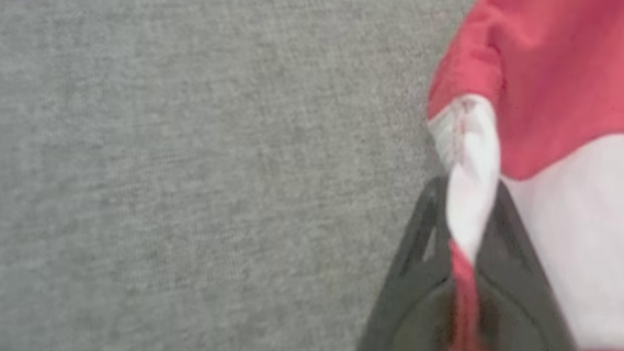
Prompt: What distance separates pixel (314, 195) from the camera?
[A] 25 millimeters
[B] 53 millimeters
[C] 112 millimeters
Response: [C] 112 millimeters

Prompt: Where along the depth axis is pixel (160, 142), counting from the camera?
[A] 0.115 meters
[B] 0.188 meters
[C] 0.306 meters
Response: [A] 0.115 meters

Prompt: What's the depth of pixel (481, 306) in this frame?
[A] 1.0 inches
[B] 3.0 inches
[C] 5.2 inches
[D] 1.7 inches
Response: [B] 3.0 inches

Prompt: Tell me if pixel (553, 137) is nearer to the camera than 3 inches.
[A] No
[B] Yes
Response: [A] No

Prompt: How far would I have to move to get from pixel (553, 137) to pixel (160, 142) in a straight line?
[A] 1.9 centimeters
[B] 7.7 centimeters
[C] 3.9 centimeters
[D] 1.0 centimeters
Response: [B] 7.7 centimeters

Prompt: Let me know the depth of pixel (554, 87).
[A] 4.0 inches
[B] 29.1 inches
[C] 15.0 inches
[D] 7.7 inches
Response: [A] 4.0 inches

